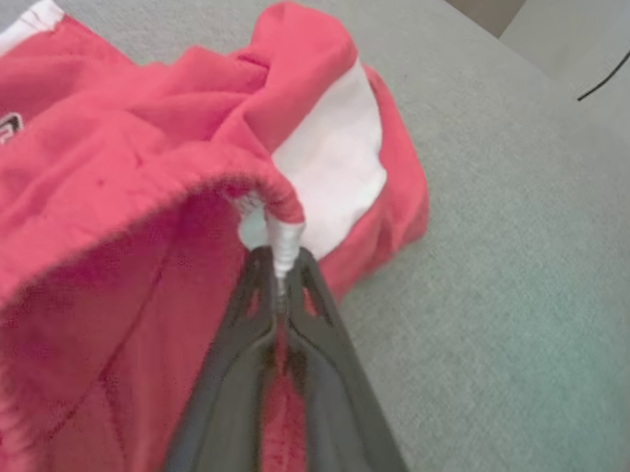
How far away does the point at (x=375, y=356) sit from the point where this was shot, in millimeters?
169 millimeters
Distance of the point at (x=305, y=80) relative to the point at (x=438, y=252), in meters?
0.112 meters
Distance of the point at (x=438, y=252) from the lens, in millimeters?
219 millimeters
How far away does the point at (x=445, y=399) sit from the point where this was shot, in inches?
6.9 inches
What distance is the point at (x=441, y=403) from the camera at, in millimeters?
173 millimeters
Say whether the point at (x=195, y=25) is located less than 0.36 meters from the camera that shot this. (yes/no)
yes
